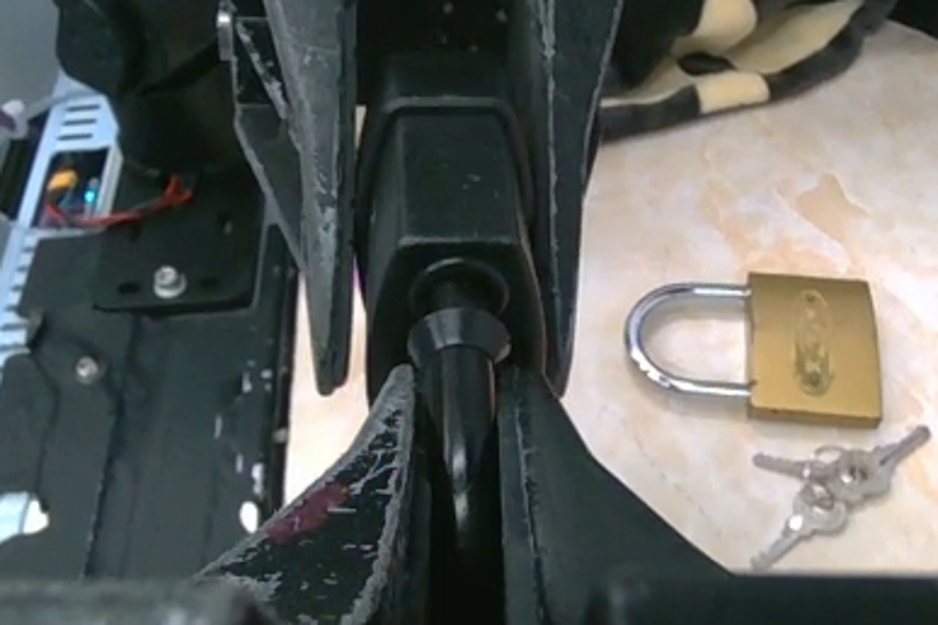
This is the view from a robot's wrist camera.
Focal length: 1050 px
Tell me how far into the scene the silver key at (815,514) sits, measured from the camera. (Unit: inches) Somewhere near 15.2 in.
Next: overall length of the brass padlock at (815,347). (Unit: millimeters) I'd say 101 mm.
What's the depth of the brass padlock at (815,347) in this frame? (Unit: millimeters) Looks like 418 mm.
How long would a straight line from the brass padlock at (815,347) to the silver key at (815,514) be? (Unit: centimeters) Approximately 6.7 cm.
